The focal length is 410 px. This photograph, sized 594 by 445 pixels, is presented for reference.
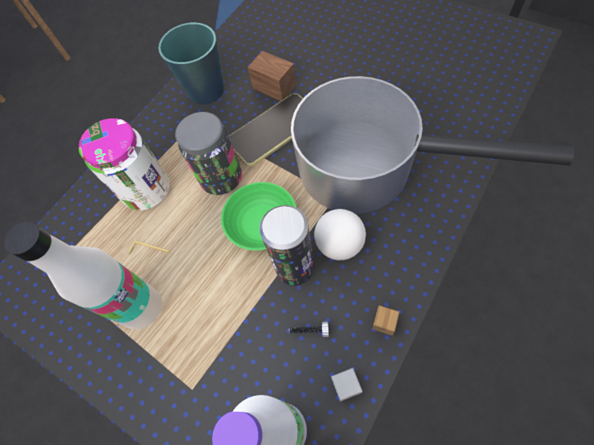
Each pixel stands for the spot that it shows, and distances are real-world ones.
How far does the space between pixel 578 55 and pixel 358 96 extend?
1782mm

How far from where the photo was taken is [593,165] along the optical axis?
1.581 m

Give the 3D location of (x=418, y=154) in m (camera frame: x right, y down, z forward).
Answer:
(0.184, -0.103, 0.619)

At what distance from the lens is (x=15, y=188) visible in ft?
5.870

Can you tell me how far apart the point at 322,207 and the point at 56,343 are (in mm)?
402

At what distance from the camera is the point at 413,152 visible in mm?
508

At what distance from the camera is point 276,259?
0.462 meters

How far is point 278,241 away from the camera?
1.407 ft

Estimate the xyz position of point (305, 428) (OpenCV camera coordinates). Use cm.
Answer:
(1.0, 23.0, 45.6)

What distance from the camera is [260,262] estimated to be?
56.5cm

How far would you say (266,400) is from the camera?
350 mm

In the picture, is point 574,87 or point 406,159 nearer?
point 406,159

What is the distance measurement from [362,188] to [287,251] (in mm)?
146

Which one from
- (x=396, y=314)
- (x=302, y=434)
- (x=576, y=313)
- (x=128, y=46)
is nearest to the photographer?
(x=302, y=434)

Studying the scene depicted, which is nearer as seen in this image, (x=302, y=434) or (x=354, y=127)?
(x=302, y=434)

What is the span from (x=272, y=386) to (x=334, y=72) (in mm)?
515

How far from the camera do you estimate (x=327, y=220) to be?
0.514 meters
